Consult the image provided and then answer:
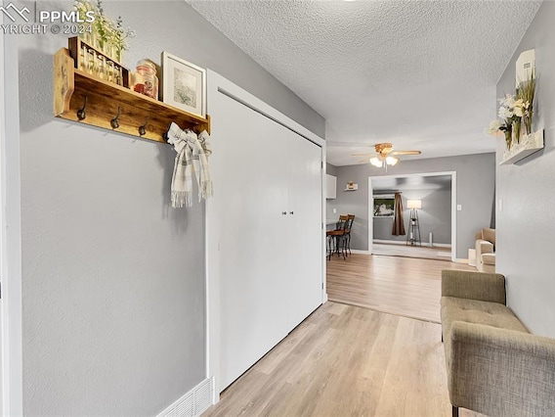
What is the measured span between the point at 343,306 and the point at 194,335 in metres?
2.16

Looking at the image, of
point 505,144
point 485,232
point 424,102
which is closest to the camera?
point 505,144

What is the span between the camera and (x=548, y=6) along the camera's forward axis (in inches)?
53.5

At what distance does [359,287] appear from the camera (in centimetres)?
400

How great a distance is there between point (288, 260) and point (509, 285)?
70.7 inches

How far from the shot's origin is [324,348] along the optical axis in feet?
7.48

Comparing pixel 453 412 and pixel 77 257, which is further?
pixel 453 412

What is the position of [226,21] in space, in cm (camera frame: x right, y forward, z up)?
(-32, 166, 119)

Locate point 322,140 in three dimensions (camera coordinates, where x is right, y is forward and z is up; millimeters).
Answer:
(582, 3280, 861)

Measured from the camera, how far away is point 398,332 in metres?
2.55

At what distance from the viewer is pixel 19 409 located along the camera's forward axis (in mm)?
907

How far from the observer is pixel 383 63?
208 cm

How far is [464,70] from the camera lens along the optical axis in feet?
7.18

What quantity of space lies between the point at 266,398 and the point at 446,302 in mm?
1543

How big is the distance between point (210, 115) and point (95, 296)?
1.12 m

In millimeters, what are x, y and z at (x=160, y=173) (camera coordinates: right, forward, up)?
(-612, 1389, 182)

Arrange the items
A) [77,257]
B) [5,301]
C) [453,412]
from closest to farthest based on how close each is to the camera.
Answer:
[5,301]
[77,257]
[453,412]

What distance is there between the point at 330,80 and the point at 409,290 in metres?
3.18

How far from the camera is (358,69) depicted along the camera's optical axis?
219 centimetres

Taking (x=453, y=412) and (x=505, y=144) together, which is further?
(x=505, y=144)

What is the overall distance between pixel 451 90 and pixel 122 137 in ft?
9.64

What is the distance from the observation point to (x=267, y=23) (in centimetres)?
167

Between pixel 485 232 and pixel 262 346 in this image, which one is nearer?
pixel 262 346
